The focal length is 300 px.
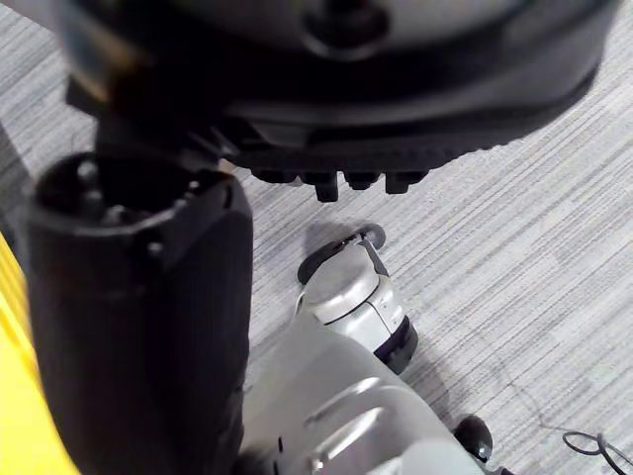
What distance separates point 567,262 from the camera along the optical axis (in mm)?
607

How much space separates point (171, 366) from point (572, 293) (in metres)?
0.76

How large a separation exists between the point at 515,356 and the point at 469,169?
1.300ft

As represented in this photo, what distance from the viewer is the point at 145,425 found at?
12.6cm

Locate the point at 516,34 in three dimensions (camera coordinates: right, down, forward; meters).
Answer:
(0.049, -0.053, 0.075)

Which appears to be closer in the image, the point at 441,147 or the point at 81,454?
the point at 441,147

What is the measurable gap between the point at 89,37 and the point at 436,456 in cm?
21.7

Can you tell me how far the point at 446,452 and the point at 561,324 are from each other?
617 millimetres

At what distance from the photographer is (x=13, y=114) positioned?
65.1 cm

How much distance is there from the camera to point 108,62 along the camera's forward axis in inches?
2.71

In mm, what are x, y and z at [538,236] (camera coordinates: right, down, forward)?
(438, -16, 607)

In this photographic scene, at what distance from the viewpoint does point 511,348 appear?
61.9 centimetres

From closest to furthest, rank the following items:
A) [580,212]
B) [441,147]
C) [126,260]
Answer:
[441,147] → [126,260] → [580,212]

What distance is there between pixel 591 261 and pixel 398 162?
2.451 feet

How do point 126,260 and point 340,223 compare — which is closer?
point 126,260

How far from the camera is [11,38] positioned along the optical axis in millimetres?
650

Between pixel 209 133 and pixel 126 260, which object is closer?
pixel 209 133

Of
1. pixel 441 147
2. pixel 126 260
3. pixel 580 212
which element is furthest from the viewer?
pixel 580 212

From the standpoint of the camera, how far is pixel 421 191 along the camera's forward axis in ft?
2.01

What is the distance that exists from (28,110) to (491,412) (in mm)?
1193

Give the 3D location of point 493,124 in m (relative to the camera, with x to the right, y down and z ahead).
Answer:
(0.042, -0.029, 0.073)

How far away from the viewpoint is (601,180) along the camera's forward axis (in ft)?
1.97

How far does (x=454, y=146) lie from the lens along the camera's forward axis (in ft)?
0.26
